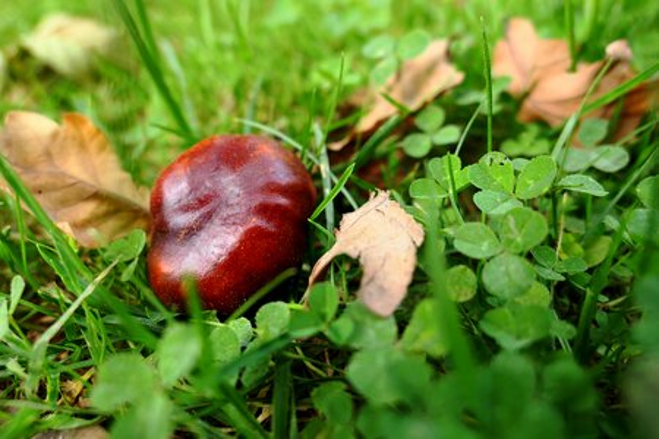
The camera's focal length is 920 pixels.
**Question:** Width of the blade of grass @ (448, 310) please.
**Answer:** Around 0.3 cm, I'd say.

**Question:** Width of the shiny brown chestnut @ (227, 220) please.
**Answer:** Around 3.0 cm, I'd say.

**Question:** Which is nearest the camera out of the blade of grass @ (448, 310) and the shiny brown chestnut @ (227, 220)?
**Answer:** The blade of grass is in front.

